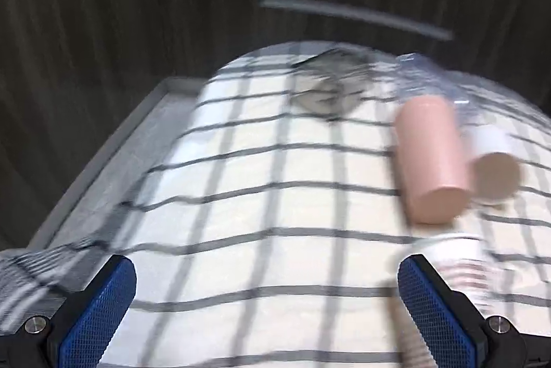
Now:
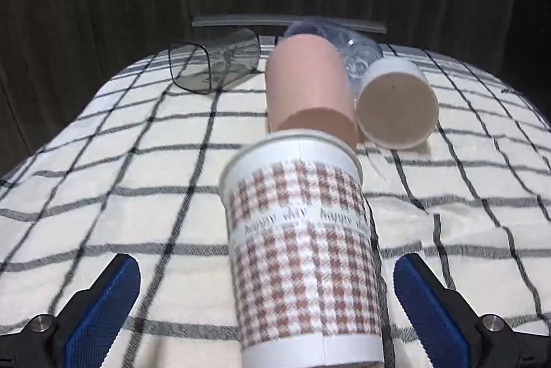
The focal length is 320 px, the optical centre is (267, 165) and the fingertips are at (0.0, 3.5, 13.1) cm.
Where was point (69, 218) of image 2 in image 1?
[227, 255]
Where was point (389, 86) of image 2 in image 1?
[493, 162]
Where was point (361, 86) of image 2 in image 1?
[470, 152]
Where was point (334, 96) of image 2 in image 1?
[460, 173]
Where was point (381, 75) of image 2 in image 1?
[489, 153]
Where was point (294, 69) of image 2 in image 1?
[429, 142]
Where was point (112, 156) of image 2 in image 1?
[251, 186]
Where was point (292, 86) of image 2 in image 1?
[429, 160]
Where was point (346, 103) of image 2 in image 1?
[464, 175]
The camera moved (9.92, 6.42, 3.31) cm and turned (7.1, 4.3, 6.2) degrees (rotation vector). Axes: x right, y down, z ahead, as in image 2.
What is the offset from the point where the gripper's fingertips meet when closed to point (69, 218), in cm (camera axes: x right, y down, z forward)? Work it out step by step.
In image 1: (227, 255)
Lens distortion: too large to triangulate
Depth ≈ 18.9 cm
Right of the camera ≈ -13.6 cm
Down from the camera ≈ 3.6 cm
From the fingertips = (right, down, depth) - fingertips = (-13.6, 3.6, 18.9) - (0.0, 3.5, 13.1) = (-13.6, 0.1, 5.8) cm
Between the fingers? no
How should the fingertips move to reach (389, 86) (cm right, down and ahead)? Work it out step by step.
In image 1: (493, 162)
Lens distortion: significant, but it mostly cancels in the depth
With the camera's turn undone = (493, 162) rotated by (-7.1, -4.3, -6.2) degrees = (460, 179)
Disparity in y = 179 - 86 = 93 px
Pixels from centre = 179 - 165 = 14 px
Depth = (focal length × move down - pixels from centre × move ahead) / disparity = (320 × 6.42 - 14 × 3.31) / 93 = (2054.4 - 46.34) / 93 = 2008.06 / 93 = 21.6 cm
Right of the camera ≈ 8.9 cm
Down from the camera ≈ -5.7 cm
From the fingertips = (right, down, depth) - fingertips = (8.9, -5.7, 21.6) - (0.0, 3.5, 13.1) = (8.9, -9.2, 8.5) cm
Between the fingers? no
